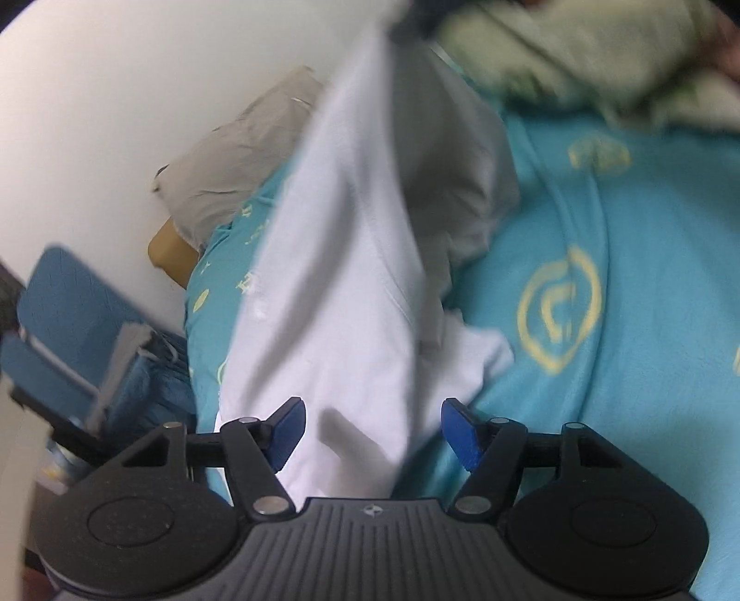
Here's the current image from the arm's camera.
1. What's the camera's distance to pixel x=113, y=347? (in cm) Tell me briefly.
The camera is separated from pixel x=113, y=347 by 102.9 cm.
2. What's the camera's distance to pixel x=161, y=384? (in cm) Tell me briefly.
The camera is separated from pixel x=161, y=384 by 83.7 cm.
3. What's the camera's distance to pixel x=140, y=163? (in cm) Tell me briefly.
The camera is separated from pixel x=140, y=163 by 92.7 cm.
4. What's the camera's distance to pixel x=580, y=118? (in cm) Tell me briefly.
The camera is separated from pixel x=580, y=118 by 31.9 cm.
